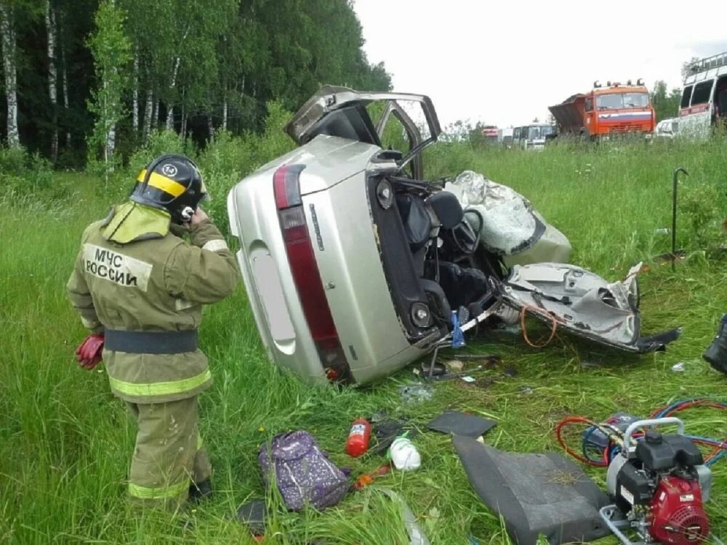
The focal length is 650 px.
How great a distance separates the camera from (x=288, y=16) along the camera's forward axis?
27766 millimetres

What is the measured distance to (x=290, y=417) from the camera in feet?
10.2

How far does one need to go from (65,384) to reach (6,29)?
64.7 ft

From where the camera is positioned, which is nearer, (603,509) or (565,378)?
(603,509)

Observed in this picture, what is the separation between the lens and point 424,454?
2.82 m

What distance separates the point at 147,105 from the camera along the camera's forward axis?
24141mm

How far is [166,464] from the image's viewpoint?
244 cm

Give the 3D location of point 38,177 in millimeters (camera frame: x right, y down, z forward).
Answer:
(-5873, -1713, 11789)

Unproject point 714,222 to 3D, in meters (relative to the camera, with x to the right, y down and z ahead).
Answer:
(2.85, -0.41, 5.31)

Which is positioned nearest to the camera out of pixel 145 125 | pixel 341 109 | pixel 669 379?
pixel 669 379

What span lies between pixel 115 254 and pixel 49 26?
22865mm

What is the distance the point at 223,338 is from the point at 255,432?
1114mm

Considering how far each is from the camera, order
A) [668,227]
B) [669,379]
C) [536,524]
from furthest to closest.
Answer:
[668,227] → [669,379] → [536,524]

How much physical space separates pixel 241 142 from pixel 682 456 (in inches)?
335

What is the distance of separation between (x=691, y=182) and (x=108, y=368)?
6.77 metres

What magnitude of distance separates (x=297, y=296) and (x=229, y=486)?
3.10 feet

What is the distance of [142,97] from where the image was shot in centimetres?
2480

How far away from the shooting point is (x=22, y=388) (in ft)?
10.00

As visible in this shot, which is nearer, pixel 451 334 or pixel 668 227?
pixel 451 334

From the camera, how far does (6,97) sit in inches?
820

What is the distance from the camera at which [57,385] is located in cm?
310

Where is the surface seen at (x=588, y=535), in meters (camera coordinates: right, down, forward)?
(0.74, 0.87, 2.15)

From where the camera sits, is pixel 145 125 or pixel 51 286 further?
pixel 145 125
